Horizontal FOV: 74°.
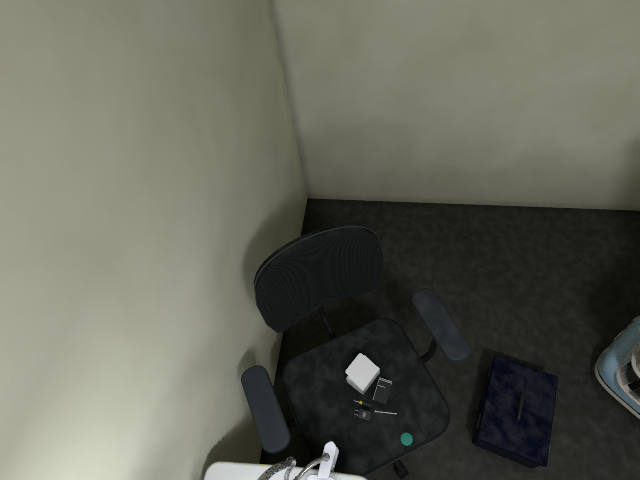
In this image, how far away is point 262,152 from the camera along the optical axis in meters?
1.575

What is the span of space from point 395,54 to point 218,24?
2.655 feet

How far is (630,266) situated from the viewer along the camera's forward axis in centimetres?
207.6

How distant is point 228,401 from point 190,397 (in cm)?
30.3

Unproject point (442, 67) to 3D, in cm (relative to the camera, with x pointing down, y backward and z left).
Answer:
(-69.2, -169.9, -49.1)

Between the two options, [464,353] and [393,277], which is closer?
[464,353]

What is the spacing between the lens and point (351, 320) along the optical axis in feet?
6.766

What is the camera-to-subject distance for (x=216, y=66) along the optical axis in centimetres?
112.6

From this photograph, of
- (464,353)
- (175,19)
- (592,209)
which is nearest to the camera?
(175,19)

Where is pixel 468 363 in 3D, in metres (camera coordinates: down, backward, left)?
(0.552, -1.895, -0.664)

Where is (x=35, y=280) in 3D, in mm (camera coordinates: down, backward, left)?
(55, -575, 386)

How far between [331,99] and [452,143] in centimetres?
61.8

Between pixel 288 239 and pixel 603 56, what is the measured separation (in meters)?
1.476

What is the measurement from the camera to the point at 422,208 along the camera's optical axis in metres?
2.392

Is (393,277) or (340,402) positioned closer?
(340,402)

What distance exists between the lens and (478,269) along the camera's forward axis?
2.147 metres

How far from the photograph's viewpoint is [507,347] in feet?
6.290

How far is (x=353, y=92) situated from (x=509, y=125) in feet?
2.344

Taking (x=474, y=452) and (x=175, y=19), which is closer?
(x=175, y=19)

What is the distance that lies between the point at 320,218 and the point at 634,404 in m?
1.634

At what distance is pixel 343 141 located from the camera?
210.0 centimetres

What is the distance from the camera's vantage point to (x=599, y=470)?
1626mm

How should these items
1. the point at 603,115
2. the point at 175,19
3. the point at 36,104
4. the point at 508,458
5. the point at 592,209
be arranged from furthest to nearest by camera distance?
1. the point at 592,209
2. the point at 603,115
3. the point at 508,458
4. the point at 175,19
5. the point at 36,104
